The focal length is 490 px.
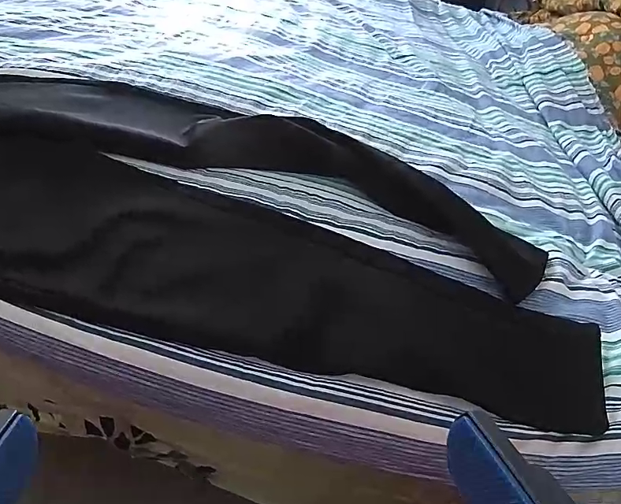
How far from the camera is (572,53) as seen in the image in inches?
41.11

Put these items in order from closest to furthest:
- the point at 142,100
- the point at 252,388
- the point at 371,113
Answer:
the point at 252,388 → the point at 142,100 → the point at 371,113

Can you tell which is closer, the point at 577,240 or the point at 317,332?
the point at 317,332

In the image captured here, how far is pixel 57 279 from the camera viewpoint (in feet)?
1.16

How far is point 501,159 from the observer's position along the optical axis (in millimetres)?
759

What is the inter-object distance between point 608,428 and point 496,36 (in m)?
1.25

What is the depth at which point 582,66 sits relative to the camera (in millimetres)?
1006

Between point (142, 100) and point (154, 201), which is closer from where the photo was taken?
point (154, 201)

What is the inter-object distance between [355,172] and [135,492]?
0.58 metres

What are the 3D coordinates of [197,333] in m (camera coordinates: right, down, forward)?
(-0.085, 0.062, 0.359)

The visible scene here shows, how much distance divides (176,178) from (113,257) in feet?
0.45

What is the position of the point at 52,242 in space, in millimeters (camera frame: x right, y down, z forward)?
(-221, -10, 376)

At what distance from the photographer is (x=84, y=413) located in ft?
1.48

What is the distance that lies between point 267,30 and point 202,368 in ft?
2.75

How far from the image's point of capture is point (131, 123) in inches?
21.62

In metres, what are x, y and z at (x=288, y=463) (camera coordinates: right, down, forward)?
(-0.017, 0.209, 0.451)

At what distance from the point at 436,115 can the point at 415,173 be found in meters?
0.35

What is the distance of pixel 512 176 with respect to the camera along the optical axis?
2.351 ft

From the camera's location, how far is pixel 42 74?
62.1cm

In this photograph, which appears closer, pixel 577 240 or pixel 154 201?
pixel 154 201

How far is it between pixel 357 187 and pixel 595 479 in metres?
0.41

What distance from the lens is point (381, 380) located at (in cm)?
37.1

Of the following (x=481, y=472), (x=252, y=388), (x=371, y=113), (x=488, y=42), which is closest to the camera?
(x=481, y=472)
